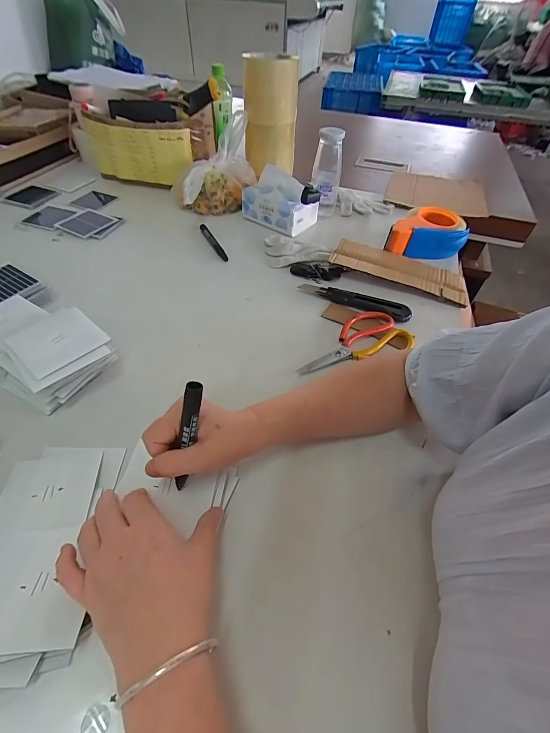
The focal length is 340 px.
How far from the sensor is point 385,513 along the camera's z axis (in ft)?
1.139

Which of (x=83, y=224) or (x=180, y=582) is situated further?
(x=83, y=224)

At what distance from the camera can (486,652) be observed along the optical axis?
0.205 metres

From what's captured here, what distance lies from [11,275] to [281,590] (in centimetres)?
57.6

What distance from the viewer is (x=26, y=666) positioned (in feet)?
0.757

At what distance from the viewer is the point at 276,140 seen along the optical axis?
75.7cm

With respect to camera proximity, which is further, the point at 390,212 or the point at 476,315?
the point at 476,315

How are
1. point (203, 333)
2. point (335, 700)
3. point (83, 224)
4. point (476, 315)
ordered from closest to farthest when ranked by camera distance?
1. point (335, 700)
2. point (203, 333)
3. point (83, 224)
4. point (476, 315)

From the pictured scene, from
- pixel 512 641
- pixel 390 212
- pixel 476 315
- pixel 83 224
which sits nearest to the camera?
pixel 512 641

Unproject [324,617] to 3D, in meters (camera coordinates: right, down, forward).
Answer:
(0.043, 0.221, 0.297)

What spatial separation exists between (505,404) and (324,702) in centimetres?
27.4

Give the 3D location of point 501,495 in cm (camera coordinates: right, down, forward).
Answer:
(16.6, 9.4, 24.6)

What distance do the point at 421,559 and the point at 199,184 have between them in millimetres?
706

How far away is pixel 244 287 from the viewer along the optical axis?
0.583m

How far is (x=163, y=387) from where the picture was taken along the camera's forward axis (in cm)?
44.6

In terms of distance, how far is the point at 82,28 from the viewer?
3.407ft

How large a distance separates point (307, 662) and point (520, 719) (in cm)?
15.5

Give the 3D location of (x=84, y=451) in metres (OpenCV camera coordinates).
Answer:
(-0.211, 0.094, 0.374)

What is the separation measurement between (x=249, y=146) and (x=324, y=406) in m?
0.694

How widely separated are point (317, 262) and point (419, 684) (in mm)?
579

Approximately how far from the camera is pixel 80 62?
109.5 cm

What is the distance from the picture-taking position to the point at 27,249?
1.966 ft

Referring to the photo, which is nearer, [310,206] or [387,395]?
[387,395]
